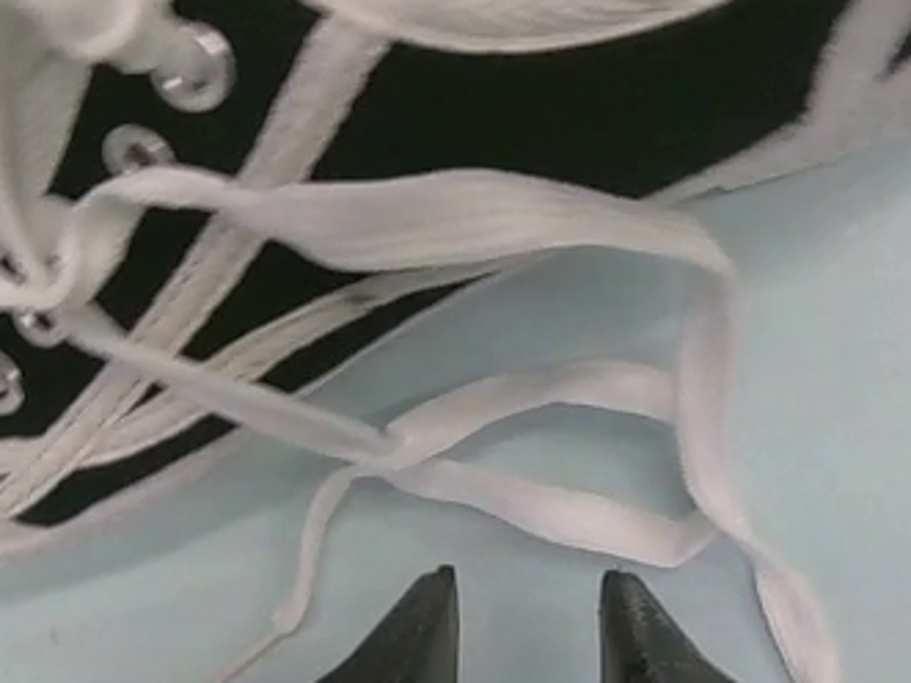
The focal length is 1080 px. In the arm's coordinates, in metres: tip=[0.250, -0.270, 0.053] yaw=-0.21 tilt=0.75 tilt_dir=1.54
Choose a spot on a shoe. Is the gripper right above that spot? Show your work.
Shoe: pixel (210, 92)
Where the gripper would land: (567, 549)
Offset right in the picture: about -0.025 m
Offset up in the picture: about 0.062 m
Picture right, in the arm's axes = (cos(yaw), sin(yaw)) = (cos(-0.21), sin(-0.21)) = (0.978, -0.208)
Picture up, in the arm's axes = (-sin(yaw), cos(yaw)) = (0.208, 0.978)
Move = offset right * picture right + offset up * picture up = -0.025 * (0.978, -0.208) + 0.062 * (0.208, 0.978) = (-0.012, 0.066) m
Goal = tip + move = (0.250, -0.270) + (-0.012, 0.066) = (0.238, -0.204) m
Distance to move = sqrt((-0.012)^2 + 0.066^2) = 0.067 m
Lined up (within 0.02 m)? 0.067 >= 0.02, so no
